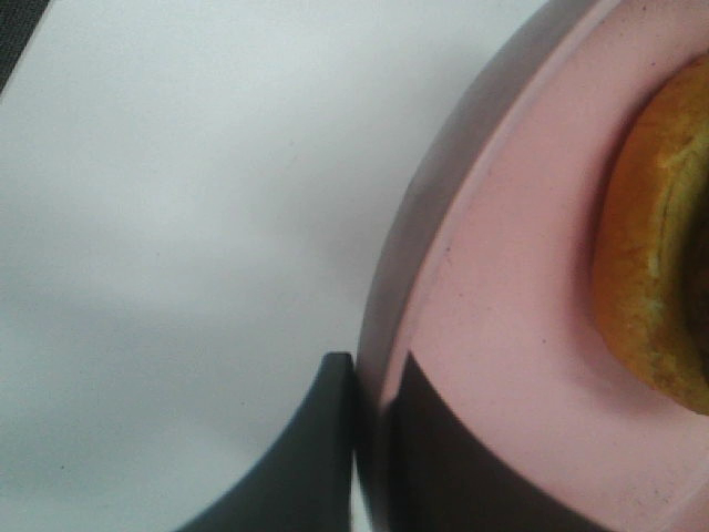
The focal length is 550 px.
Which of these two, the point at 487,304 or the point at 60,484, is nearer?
the point at 487,304

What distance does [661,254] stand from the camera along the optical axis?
0.126 m

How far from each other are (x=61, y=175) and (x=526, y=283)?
144 mm

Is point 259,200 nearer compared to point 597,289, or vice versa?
point 597,289

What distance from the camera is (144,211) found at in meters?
0.192

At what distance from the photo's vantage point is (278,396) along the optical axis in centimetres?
24.1

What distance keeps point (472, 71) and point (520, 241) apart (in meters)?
0.133

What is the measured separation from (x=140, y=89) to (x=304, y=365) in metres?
0.129

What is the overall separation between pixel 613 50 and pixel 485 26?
0.128 meters

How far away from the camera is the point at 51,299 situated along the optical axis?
187 millimetres

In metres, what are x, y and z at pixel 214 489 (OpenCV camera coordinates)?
(-0.061, 0.105, 0.241)

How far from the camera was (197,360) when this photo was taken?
8.59 inches

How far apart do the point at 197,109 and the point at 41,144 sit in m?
0.049

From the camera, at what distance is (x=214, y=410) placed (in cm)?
22.8

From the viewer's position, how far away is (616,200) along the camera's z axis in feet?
0.439

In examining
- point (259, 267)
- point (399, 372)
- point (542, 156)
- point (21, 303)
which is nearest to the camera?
point (399, 372)

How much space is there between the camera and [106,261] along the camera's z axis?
7.54 inches

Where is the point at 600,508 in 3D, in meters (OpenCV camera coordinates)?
(0.070, 0.074, 0.158)

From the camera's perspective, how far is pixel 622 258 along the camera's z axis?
0.433 feet

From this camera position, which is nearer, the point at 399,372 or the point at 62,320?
the point at 399,372

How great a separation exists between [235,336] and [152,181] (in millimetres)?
70

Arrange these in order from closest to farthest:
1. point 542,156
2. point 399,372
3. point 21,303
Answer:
1. point 399,372
2. point 542,156
3. point 21,303

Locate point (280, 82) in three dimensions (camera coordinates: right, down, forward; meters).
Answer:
(-0.027, -0.059, 0.200)
